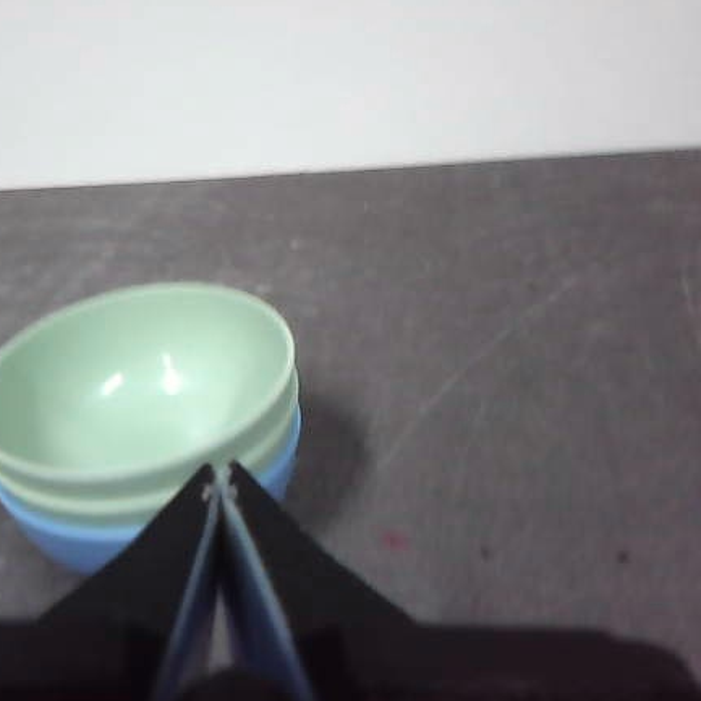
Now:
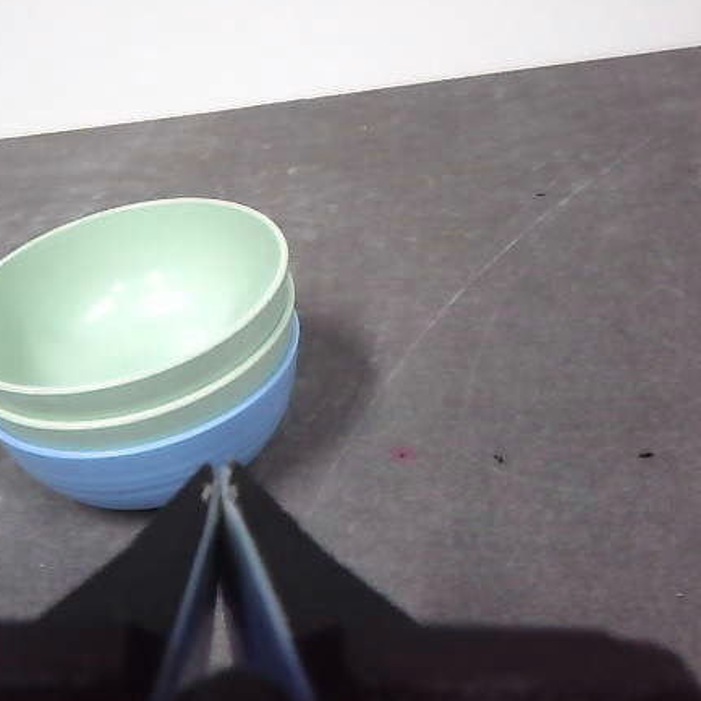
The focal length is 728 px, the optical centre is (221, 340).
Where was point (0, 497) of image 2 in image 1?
[2, 561]
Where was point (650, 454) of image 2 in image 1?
[626, 556]
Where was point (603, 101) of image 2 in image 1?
[593, 196]
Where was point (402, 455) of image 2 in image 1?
[392, 543]
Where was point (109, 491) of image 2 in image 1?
hidden
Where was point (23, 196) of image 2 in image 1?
[34, 250]
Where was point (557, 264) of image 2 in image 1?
[545, 359]
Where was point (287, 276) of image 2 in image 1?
[293, 371]
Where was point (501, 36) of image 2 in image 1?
[499, 126]
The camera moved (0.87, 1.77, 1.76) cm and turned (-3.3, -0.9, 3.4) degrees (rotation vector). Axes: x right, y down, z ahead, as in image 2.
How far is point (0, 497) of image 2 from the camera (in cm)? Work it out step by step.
In image 1: (2, 561)
Lens distortion: small
Corrected for the turn = (2, 561) rotated by (3.3, 0.9, -3.4) degrees = (30, 527)
Parallax in x = 30 - 0 = 30 px
Pixels from centre = 30 - 221 = -191 px
Depth = (focal length * move right - pixels from centre * move ahead) / parallax = (728 * 0.87 - (-191) * 1.76) / 30 = (633.36 - (-336.16)) / 30 = 969.52 / 30 = 32.3 cm
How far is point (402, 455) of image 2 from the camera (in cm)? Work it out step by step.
In image 1: (392, 543)
Lens distortion: small
Corrected for the turn = (392, 543) rotated by (3.3, 0.9, -3.4) degrees = (412, 489)
Parallax in y = 489 - 455 = 34 px
Pixels from centre = 489 - 340 = 149 px
Depth = (focal length * move down - pixels from centre * move ahead) / parallax = (728 * 1.77 - 149 * 1.76) / 34 = (1288.56 - 262.24) / 34 = 1026.32 / 34 = 30.2 cm
